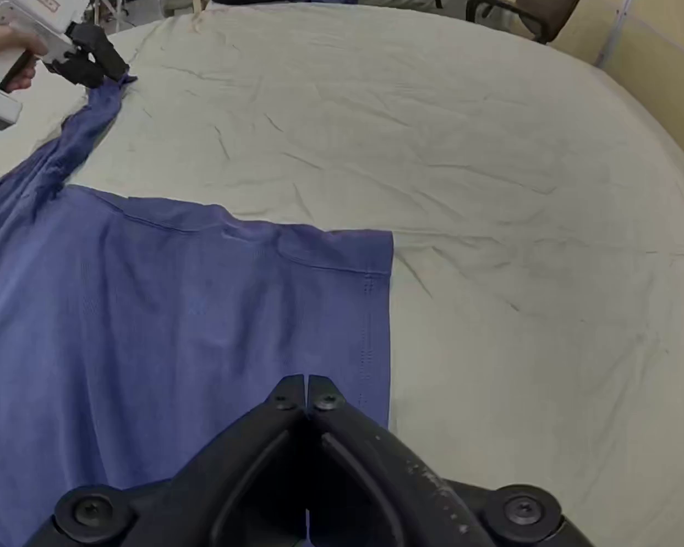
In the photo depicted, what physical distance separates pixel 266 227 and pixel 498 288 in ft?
0.54

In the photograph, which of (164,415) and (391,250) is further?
(391,250)

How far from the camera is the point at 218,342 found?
0.16 meters

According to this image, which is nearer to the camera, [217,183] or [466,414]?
[466,414]

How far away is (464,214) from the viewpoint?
23.6 centimetres

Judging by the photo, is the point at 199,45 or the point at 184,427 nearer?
the point at 184,427

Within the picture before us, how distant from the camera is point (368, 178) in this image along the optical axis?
0.25 meters

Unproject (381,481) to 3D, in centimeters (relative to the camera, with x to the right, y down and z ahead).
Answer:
(0.9, 4.6, 5.9)

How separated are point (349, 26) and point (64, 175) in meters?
0.55

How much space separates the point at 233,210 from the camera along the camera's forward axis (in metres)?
0.23

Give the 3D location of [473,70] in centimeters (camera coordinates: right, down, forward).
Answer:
(21.8, -31.4, 39.8)

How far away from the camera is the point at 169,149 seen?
25.9 centimetres

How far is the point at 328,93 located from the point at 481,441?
358 mm

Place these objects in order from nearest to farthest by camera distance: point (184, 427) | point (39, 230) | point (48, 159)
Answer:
point (184, 427)
point (39, 230)
point (48, 159)

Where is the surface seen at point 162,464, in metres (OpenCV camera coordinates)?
(-0.091, 0.104, 0.127)

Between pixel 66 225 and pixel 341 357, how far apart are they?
0.821 feet

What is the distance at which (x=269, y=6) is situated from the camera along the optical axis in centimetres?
55.9

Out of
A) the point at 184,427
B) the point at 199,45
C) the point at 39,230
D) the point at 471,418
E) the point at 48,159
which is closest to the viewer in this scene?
the point at 184,427

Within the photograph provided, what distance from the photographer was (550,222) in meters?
0.24

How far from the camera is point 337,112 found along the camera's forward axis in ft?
0.98

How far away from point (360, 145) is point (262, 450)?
10.25 inches

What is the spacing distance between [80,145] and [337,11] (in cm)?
61.0

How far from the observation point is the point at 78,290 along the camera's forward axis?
0.17 metres
